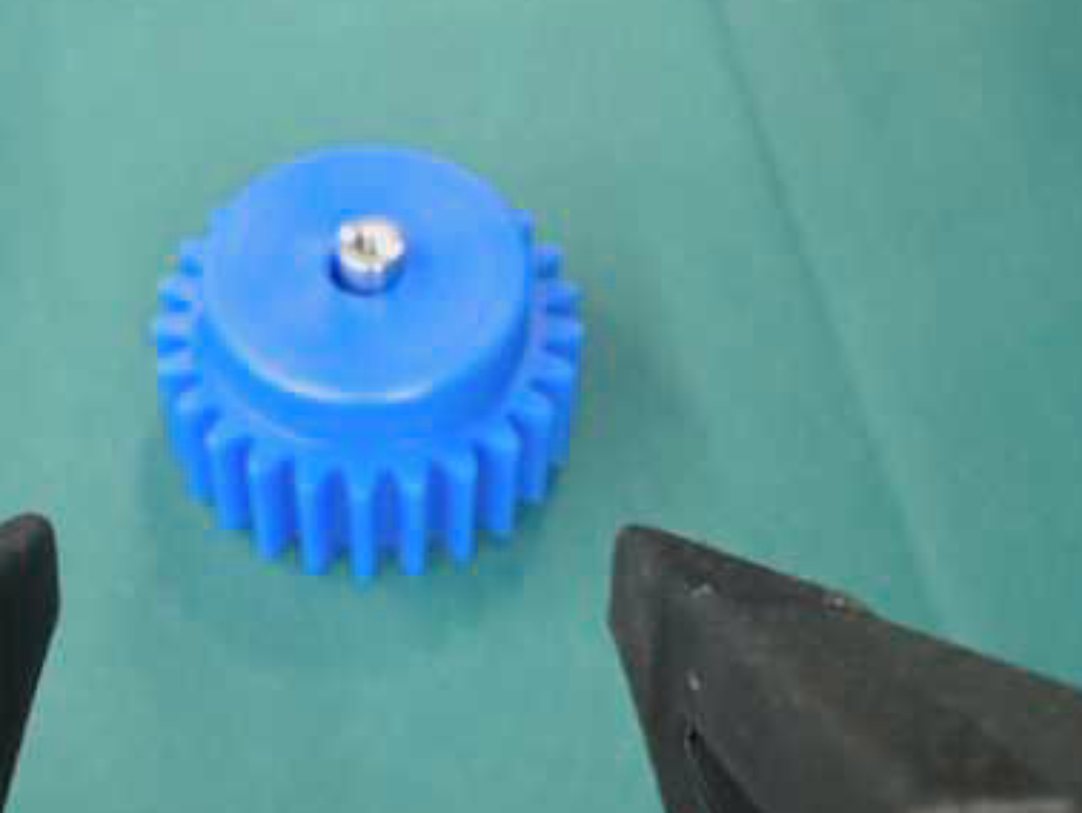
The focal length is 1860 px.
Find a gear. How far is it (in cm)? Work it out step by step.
Position in the image: (367, 362)
Opposite edges: (369, 147), (369, 573)
Apparent span = 573 − 147 = 426 px
Actual span ≈ 7.9 cm
Depth = focal length × actual span ÷ apparent span = 1860 × 7.9 ÷ 426 = 34.5 cm
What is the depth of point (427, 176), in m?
0.342
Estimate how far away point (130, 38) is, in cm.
42.4
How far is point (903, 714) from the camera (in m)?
0.105
